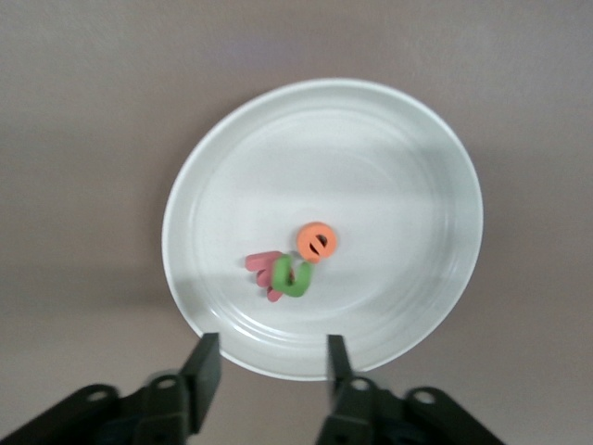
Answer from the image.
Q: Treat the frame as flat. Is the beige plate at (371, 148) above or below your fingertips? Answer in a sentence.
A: The beige plate at (371, 148) appears above the fingertips in the frame.
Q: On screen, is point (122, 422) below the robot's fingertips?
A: Yes.
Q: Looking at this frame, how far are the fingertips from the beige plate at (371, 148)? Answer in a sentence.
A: The straight-line distance between the gripper tips and the beige plate at (371, 148) is 0.132 meters.
